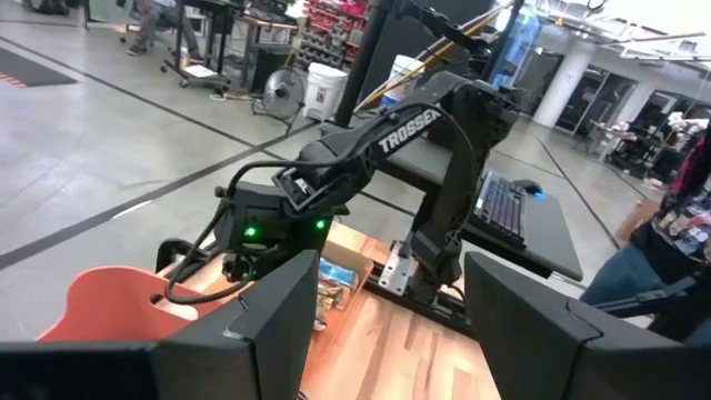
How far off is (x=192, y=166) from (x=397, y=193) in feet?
5.34

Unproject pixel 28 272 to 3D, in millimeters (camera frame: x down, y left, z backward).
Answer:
(282, 1336, -1440)

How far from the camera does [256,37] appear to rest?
3830mm

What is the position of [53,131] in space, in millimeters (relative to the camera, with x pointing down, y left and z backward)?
(-476, 2033, -2373)

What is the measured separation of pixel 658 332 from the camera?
546mm

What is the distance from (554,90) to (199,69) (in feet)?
15.20

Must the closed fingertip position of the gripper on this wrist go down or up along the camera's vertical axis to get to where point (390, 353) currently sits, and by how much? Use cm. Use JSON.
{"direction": "down", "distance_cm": 21.8}

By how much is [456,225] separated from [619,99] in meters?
5.57

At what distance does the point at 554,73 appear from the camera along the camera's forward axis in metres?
4.95

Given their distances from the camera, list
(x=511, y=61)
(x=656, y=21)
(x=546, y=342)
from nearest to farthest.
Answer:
(x=546, y=342)
(x=511, y=61)
(x=656, y=21)

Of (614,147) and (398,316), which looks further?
(614,147)

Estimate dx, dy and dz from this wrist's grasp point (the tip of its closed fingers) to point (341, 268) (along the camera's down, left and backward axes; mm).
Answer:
(103, 42, -567)

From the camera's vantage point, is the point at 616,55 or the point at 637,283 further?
the point at 616,55

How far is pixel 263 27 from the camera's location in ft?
12.56

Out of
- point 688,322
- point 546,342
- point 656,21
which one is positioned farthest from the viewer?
point 656,21

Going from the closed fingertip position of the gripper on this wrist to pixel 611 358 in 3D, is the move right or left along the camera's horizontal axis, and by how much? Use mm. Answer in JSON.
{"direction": "right", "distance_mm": 27}

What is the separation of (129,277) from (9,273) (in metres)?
1.53

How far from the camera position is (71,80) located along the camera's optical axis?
3.13 metres

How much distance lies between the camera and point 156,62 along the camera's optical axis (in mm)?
4225

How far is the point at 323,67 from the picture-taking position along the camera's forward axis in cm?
364.0

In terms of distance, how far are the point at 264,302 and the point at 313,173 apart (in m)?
0.33

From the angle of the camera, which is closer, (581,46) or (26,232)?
(26,232)

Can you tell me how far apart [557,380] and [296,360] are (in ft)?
0.17

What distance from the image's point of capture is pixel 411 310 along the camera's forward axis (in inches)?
26.17

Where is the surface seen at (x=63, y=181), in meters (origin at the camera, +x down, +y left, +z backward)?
(-0.119, 1.642, -1.982)

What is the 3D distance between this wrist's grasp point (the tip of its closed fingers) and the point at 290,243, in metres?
0.32

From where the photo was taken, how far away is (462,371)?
0.58m
